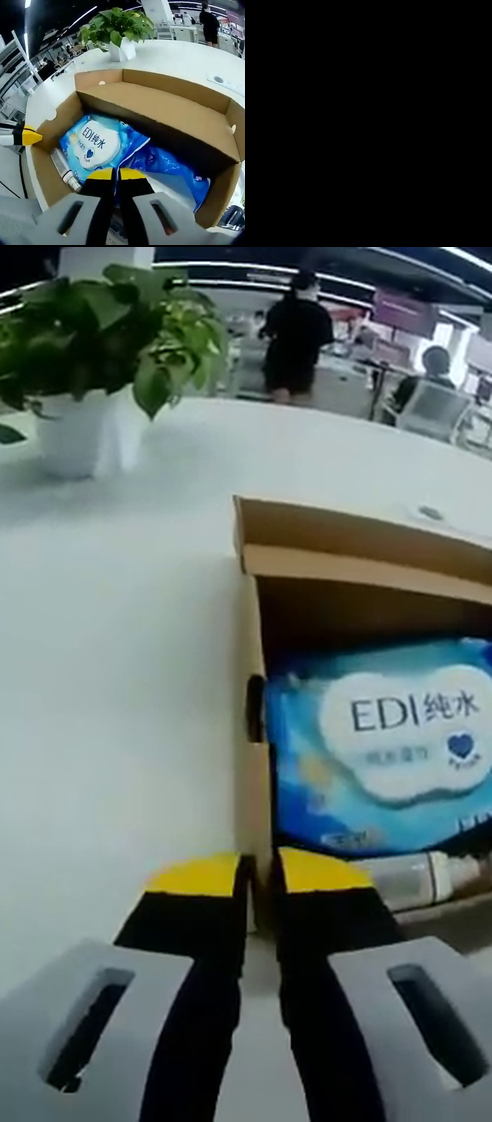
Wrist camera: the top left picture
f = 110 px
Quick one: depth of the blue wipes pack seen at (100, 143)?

151 mm or so.

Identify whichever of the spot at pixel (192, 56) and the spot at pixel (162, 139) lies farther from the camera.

I think the spot at pixel (192, 56).

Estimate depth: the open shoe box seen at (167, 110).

The open shoe box seen at (167, 110) sits about 132 mm away.

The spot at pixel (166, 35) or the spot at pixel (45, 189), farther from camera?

My answer is the spot at pixel (166, 35).

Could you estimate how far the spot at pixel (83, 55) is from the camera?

The camera is 1143 mm from the spot at pixel (83, 55).

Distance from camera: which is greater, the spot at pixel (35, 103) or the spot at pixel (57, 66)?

The spot at pixel (57, 66) is further away.

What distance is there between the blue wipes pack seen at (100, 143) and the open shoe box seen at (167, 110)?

approx 103 mm

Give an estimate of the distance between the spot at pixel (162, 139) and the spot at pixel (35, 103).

872 mm or so.

